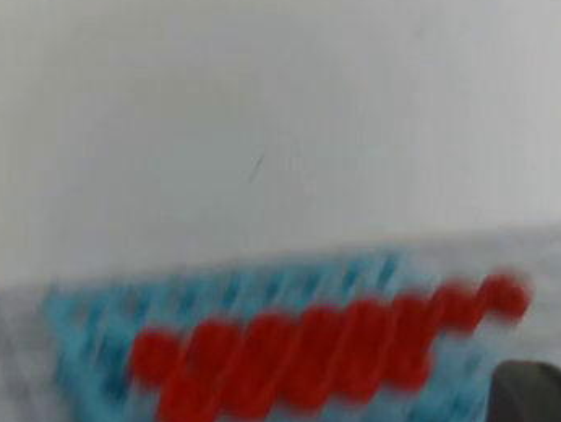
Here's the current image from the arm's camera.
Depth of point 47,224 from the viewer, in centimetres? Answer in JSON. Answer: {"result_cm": 68.8}
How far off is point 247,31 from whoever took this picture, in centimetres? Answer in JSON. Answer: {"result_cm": 68.0}
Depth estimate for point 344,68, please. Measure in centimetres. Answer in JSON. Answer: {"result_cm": 73.7}
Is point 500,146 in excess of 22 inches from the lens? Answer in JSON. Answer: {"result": true}
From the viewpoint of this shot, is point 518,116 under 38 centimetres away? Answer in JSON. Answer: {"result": false}
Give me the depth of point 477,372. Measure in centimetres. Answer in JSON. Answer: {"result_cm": 61.7}
